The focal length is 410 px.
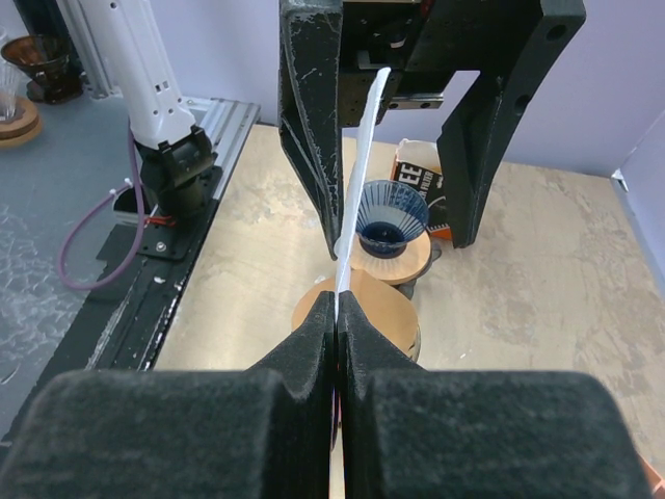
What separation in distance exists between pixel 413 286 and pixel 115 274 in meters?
0.381

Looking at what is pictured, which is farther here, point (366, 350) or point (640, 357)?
point (640, 357)

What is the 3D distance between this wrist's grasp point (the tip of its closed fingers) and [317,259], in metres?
0.454

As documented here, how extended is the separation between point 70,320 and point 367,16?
51.1 cm

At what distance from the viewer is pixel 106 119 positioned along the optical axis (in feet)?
2.440

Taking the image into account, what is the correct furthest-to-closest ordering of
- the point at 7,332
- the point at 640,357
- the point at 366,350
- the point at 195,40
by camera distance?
the point at 195,40 → the point at 640,357 → the point at 7,332 → the point at 366,350

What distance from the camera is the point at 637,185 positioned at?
2.500 feet

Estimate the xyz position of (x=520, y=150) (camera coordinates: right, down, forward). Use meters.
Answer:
(0.363, -0.210, 0.815)

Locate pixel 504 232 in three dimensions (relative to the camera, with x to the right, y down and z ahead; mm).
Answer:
(273, -37, 672)

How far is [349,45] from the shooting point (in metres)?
0.181

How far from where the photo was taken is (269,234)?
62.3cm

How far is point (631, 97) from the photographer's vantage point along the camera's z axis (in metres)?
0.709

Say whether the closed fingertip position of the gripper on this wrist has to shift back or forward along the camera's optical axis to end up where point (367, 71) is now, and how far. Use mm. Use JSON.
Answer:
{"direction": "forward", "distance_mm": 40}

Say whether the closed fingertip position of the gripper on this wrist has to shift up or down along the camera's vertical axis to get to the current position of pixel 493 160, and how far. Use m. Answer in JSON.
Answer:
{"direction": "up", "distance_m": 0.062}

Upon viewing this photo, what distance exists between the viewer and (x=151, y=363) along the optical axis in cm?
48.5

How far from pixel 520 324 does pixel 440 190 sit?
8.58 inches

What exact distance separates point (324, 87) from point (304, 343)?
0.110m

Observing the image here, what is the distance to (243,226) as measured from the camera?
2.063ft

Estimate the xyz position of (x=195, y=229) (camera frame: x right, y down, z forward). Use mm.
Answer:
(-213, -38, 603)

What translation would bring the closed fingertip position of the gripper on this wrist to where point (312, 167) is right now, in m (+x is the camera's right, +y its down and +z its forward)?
(-0.012, -0.059, 0.054)

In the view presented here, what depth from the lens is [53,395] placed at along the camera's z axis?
0.109 ft

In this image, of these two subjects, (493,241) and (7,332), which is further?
(493,241)

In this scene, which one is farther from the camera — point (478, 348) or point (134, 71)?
point (478, 348)

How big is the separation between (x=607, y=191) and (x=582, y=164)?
0.087 m

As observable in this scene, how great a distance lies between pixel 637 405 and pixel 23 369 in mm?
742

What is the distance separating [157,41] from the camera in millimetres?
434

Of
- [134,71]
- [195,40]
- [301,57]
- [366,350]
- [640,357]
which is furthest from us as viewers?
[195,40]
